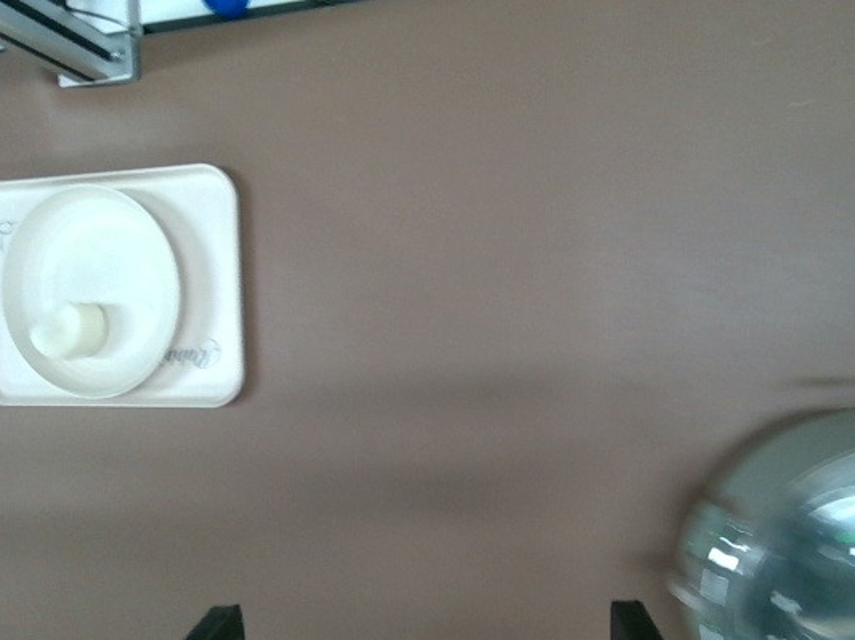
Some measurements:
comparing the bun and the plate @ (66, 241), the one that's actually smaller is the bun.
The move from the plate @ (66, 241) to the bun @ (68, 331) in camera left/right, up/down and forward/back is 2 cm right, 9 cm down and 3 cm back.
